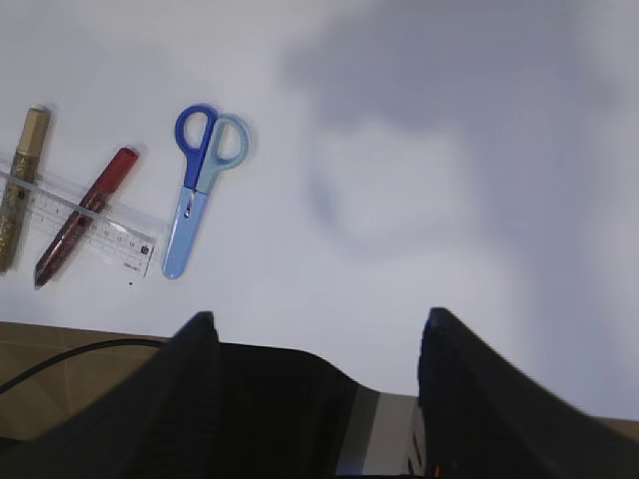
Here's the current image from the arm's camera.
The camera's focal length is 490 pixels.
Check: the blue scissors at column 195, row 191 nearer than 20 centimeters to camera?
no
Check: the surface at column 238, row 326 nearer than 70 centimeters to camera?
yes
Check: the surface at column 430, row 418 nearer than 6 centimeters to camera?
no
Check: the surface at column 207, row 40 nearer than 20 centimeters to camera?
no
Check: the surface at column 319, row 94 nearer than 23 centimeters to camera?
no
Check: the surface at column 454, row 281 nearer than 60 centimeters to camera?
yes
